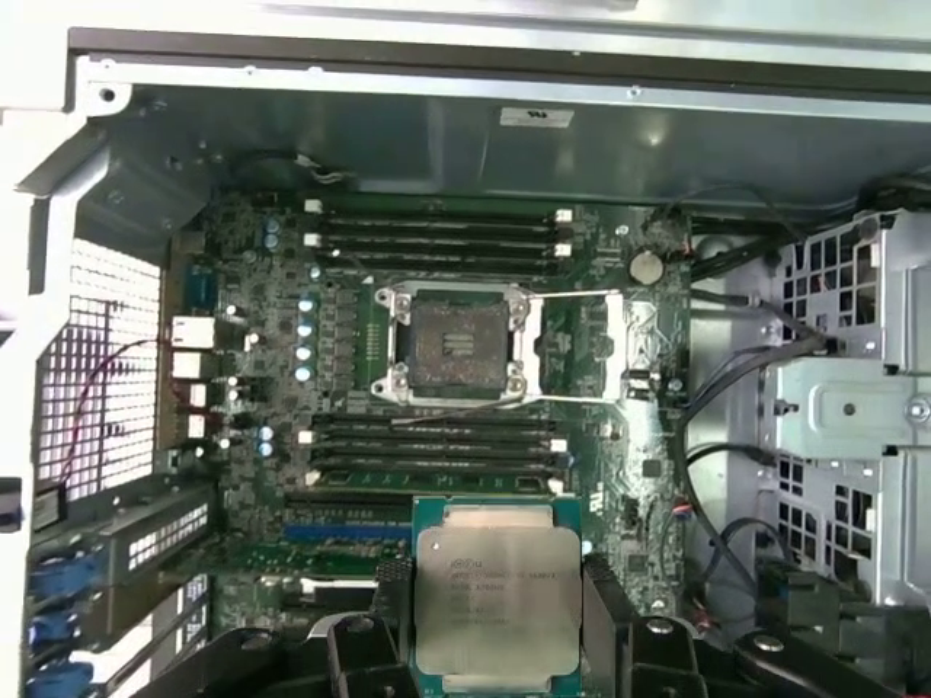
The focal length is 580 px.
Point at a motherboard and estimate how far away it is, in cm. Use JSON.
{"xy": [441, 348], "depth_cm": 35.0}
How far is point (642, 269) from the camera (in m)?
0.35
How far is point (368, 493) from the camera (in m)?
0.35
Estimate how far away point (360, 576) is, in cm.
28.1
